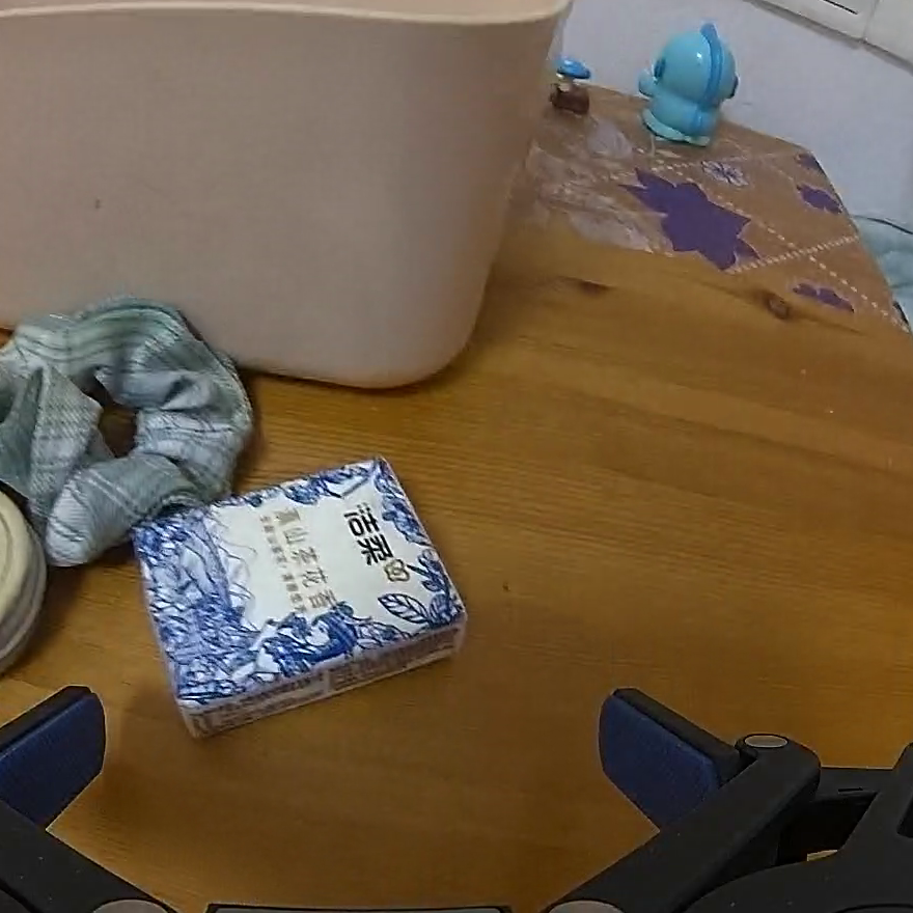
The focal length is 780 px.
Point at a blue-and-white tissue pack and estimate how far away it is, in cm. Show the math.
Pixel: (292, 593)
Opposite edges: (156, 633), (431, 546)
Apparent span = sqrt((431 - 156)^2 + (633 - 546)^2) = 288 px
True span ≈ 6.3 cm
Depth = focal length * true span / apparent span = 780 * 6.3 / 288 = 17.1 cm
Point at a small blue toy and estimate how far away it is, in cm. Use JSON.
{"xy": [694, 74], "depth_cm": 33.7}
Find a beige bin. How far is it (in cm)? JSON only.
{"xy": [263, 111], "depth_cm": 14.8}
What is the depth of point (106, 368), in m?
0.198
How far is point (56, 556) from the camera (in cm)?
17.3
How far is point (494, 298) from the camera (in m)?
0.266
